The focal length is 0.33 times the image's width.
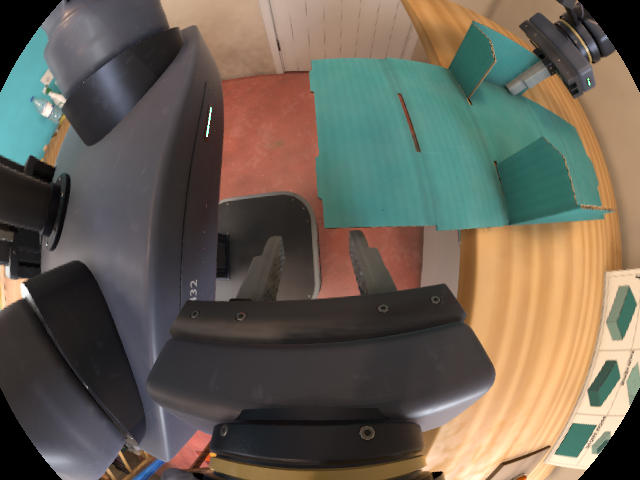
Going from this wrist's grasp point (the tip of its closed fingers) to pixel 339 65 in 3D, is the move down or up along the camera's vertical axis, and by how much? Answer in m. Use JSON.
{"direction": "up", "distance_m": 0.179}

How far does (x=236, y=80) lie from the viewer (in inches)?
47.11

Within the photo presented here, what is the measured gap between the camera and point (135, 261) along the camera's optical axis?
89mm

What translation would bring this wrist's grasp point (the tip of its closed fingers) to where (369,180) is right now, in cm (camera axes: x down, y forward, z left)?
(-4.6, -2.0, -3.8)

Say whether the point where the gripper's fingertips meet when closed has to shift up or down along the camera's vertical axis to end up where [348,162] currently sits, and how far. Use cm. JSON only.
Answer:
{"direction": "up", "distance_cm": 6.0}

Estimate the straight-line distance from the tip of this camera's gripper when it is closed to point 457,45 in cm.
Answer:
36.8

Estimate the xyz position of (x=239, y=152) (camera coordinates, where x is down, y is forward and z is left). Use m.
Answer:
(-0.505, 1.096, 0.465)

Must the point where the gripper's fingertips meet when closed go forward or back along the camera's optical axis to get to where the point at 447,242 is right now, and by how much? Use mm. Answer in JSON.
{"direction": "forward", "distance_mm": 533}

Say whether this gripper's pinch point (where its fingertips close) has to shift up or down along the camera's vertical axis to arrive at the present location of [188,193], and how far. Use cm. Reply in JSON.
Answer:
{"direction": "up", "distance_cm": 3.5}

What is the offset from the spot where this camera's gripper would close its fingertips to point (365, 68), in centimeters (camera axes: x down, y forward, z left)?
(-17.6, -0.3, -4.9)

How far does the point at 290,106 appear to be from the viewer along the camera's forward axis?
3.706 feet

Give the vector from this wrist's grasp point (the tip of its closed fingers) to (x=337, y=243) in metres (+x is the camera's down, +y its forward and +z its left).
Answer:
(0.013, 0.841, -0.086)

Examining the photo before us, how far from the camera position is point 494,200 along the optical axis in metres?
0.138

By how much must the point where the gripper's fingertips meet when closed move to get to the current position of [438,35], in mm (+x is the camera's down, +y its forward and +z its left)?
(-317, 14, -184)

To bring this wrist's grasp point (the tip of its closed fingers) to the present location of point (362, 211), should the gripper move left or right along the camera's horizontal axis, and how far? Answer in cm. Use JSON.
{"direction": "right", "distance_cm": 3.2}

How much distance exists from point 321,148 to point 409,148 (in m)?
0.070

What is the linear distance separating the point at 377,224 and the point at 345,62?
174 mm

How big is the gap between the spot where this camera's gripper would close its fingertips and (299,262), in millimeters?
594

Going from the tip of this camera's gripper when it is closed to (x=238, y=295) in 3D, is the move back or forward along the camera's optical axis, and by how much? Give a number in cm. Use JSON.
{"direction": "back", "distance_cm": 6.5}

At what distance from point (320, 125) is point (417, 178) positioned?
8.6 centimetres
